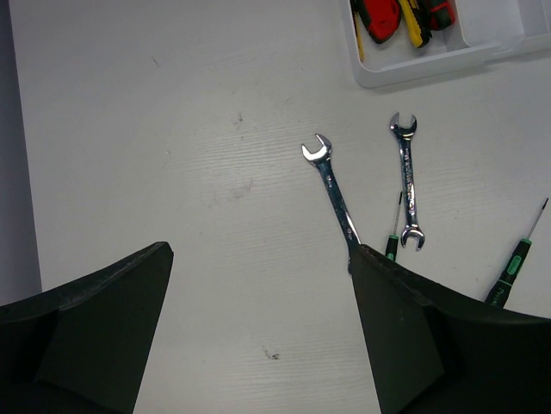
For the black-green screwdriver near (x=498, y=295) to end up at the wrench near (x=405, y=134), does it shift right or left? left
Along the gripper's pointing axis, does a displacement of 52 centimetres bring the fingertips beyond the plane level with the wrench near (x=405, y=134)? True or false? true
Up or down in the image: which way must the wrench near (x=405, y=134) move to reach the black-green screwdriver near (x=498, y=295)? down
